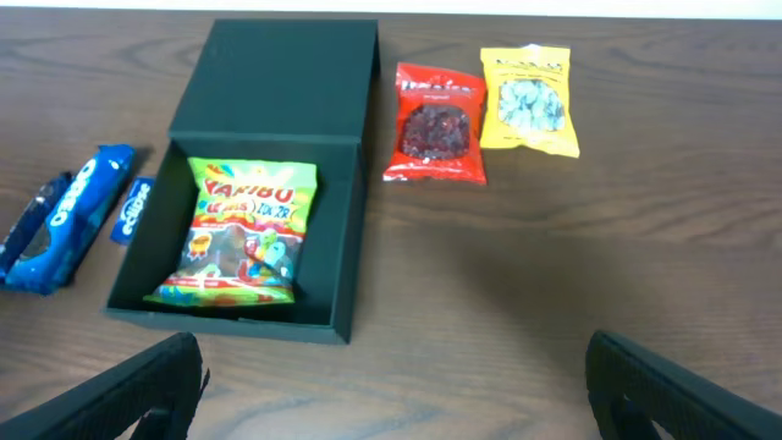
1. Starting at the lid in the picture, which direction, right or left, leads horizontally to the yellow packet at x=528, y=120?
right
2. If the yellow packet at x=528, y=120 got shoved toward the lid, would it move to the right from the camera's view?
no
